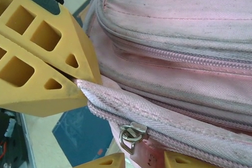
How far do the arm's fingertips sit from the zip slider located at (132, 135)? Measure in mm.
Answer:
19mm.
